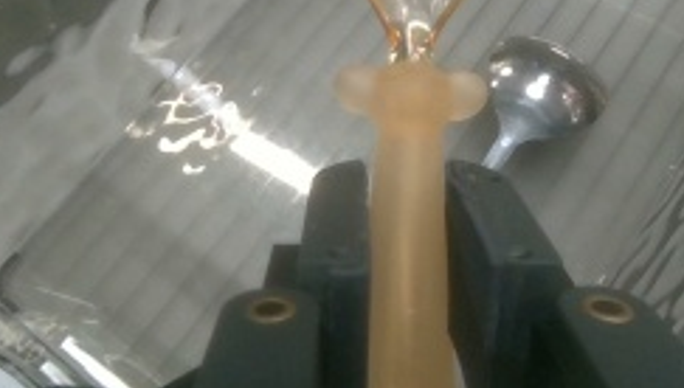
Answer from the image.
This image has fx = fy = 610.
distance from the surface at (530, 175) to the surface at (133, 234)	123 mm.
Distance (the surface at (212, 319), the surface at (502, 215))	117 mm.
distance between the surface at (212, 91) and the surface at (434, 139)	128 mm.
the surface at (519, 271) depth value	72 mm.
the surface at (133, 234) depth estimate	187 mm.
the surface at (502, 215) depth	84 mm.
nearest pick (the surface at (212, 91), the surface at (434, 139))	The surface at (434, 139).
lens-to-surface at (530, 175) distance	188 mm.
